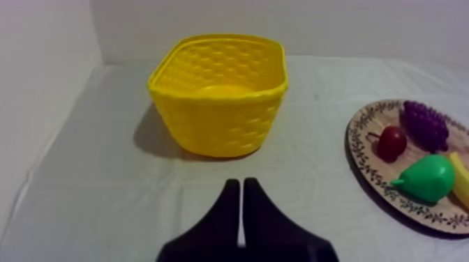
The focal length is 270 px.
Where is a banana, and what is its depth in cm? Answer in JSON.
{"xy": [461, 185], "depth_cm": 28.3}
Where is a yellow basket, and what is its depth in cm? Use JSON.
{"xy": [217, 81], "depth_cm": 54.0}
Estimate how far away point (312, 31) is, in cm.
63.8
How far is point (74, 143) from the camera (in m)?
0.428
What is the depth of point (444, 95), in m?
0.532
